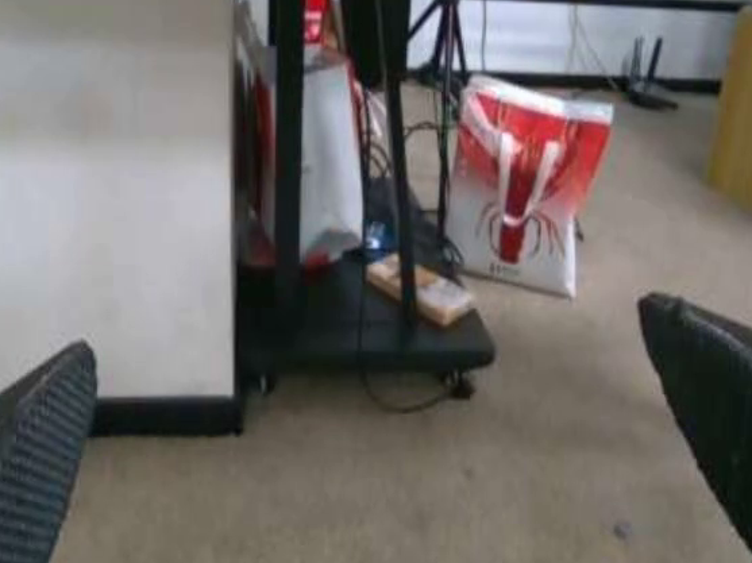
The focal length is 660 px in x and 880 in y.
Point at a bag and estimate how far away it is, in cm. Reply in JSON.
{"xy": [531, 149], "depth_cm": 129.8}
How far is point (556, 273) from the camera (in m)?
1.36
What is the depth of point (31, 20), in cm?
76.2
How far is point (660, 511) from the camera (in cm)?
89.6
